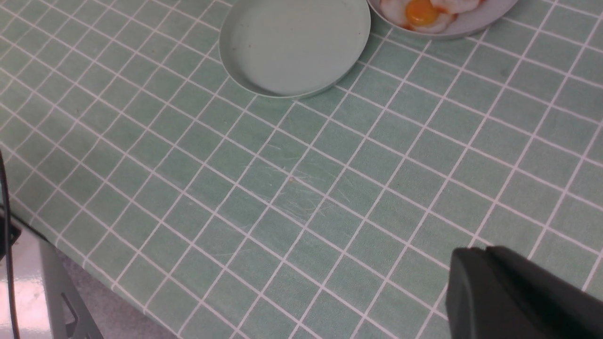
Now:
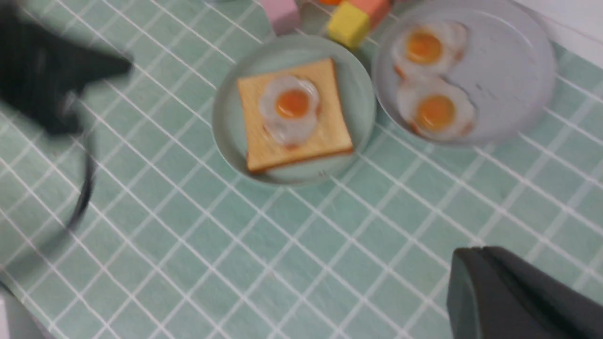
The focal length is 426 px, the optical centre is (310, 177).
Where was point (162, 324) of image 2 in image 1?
[193, 241]
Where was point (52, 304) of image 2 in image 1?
[85, 241]
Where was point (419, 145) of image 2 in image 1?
[419, 45]
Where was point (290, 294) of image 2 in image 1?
[314, 195]
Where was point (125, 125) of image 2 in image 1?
[141, 76]
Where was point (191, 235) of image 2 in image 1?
[212, 158]
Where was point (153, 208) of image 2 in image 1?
[175, 141]
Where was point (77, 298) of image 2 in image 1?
[108, 232]
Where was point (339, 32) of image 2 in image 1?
out of view
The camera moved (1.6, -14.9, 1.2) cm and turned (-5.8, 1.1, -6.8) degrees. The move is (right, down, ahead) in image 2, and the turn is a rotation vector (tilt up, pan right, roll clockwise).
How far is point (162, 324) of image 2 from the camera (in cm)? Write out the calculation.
In image 1: (193, 241)
Lens distortion: small
With the camera's turn undone = (193, 241) rotated by (5.8, -1.1, 6.8) degrees = (181, 183)
Disparity in y = 183 - 324 = -141 px
Pixels from centre = 183 - 177 = 6 px
Depth = (focal length * move down - pixels from centre * move ahead) / disparity = (426 * (-14.9) - 6 * 1.2) / (-141) = (-6347.4 - 7.2) / (-141) = -6354.6 / (-141) = 45.1 cm
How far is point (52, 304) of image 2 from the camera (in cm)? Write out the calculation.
In image 1: (85, 241)
Lens distortion: small
With the camera's turn undone = (85, 241) rotated by (5.8, -1.1, 6.8) degrees = (73, 170)
Disparity in y = 170 - 304 = -134 px
Pixels from centre = 170 - 177 = -7 px
Depth = (focal length * move down - pixels from centre * move ahead) / disparity = (426 * (-14.9) - (-7) * 1.2) / (-134) = (-6347.4 - (-8.4)) / (-134) = -6339 / (-134) = 47.3 cm
